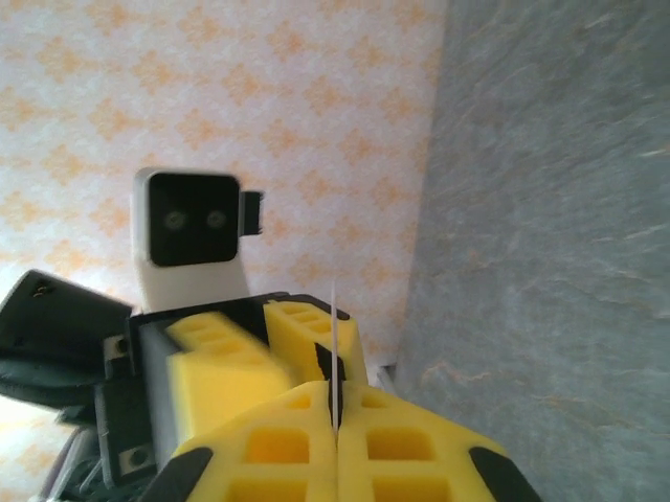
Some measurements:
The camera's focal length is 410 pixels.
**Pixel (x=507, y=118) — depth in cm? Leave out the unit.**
41.5

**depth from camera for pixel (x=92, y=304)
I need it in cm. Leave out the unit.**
22.5

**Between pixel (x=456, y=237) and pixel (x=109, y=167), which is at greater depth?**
pixel (x=109, y=167)

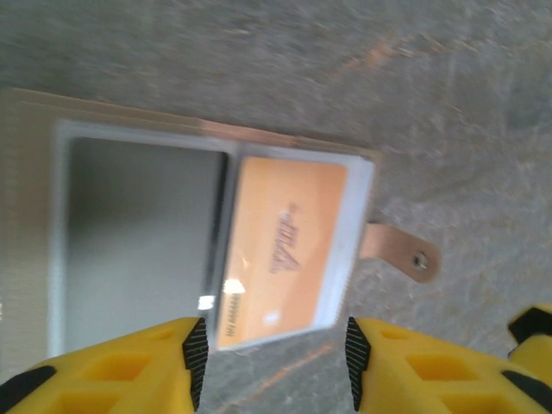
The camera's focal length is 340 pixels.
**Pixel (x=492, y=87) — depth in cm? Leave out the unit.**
22.0

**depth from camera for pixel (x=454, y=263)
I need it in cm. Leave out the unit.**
26.6

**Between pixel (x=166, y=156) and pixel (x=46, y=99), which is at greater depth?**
pixel (x=166, y=156)

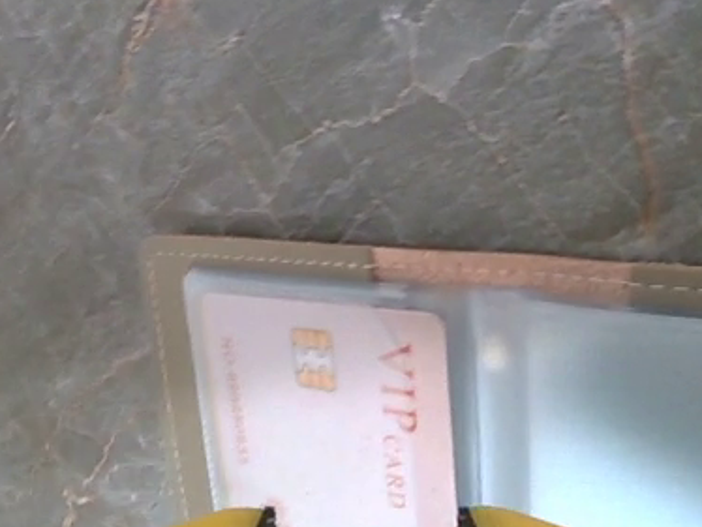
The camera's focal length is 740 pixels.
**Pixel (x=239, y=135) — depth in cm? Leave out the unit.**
14.3

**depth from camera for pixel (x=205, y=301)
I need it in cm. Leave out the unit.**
15.1

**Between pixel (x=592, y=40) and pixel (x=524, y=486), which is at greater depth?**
pixel (x=524, y=486)

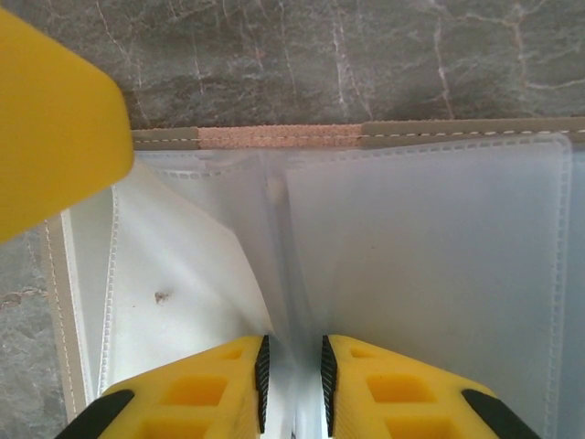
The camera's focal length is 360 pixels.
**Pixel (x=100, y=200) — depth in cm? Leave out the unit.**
10.9

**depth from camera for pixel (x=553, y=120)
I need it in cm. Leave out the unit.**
7.0

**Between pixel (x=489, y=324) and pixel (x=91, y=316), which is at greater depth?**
pixel (x=91, y=316)

